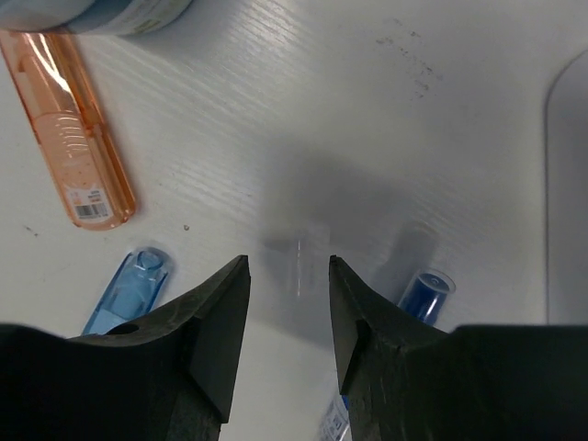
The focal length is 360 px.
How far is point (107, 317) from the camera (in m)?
0.173
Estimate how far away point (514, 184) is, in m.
0.140
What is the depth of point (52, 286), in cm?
18.2
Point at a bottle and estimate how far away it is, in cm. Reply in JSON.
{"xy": [43, 63], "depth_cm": 12.4}
